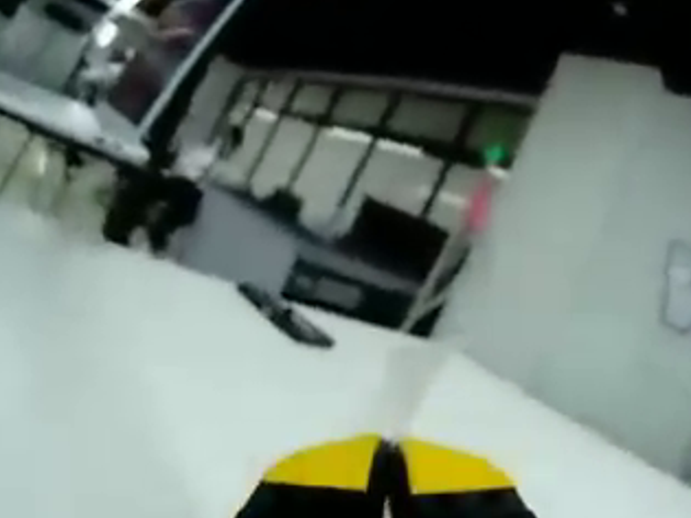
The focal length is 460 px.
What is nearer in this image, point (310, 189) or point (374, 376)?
point (374, 376)

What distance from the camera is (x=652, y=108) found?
2.317 m

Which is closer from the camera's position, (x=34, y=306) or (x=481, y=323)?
(x=34, y=306)

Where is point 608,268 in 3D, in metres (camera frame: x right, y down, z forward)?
(1.493, 0.079, 2.358)

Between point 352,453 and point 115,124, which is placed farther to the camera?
point 115,124

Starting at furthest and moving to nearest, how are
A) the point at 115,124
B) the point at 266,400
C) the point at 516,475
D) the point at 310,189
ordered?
the point at 310,189 > the point at 115,124 > the point at 516,475 > the point at 266,400

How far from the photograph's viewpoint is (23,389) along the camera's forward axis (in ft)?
0.729

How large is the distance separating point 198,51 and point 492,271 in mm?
2532

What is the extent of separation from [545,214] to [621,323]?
0.821 meters

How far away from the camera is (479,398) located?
29.96 inches

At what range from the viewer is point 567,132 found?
2.656m

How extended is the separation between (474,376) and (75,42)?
4.952 m

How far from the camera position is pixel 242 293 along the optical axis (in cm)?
70.2

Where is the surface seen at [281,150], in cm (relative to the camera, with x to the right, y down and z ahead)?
(-73.6, -123.5, 521.1)

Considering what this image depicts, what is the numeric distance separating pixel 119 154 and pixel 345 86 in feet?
16.078

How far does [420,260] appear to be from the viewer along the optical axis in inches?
115.34

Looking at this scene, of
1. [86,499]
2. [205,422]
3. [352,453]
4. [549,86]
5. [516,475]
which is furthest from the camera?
[549,86]

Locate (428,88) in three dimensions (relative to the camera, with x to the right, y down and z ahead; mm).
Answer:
(811, -1666, 4312)

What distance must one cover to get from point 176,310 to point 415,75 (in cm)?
432.6

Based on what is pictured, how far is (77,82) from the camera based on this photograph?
4058 millimetres

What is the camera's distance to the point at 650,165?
7.595 ft

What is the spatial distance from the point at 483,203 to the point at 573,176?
1.949 feet

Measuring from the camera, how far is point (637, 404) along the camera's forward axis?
6.775 ft
